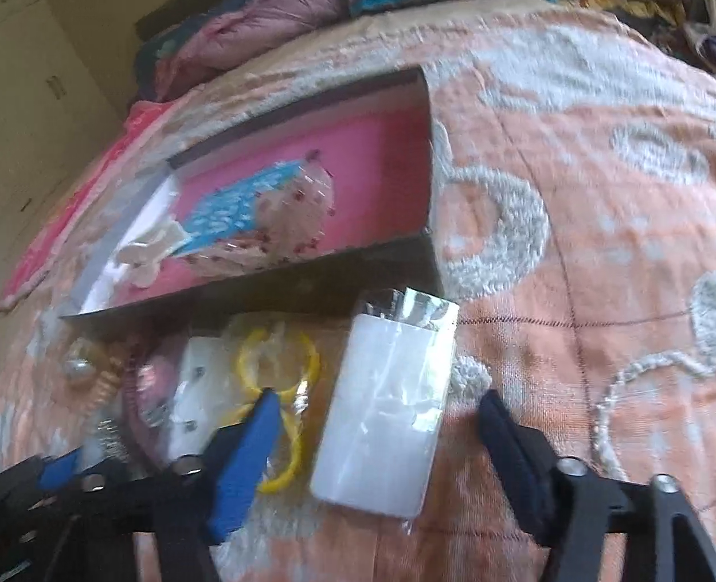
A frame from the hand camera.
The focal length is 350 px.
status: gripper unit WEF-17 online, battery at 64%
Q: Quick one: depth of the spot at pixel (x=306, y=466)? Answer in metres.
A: 0.125 metres
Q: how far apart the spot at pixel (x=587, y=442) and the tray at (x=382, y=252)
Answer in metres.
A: 0.100 metres
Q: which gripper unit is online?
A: WEF-17
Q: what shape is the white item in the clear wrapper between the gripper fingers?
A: it's a flat rectangle.
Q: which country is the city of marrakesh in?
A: morocco
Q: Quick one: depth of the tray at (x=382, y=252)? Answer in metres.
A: 0.123 metres
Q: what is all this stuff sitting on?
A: a peach patterned bedspread
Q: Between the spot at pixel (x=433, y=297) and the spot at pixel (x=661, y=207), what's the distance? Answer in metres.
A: 0.138 metres
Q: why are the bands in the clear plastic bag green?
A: they're actually yellow, not green.
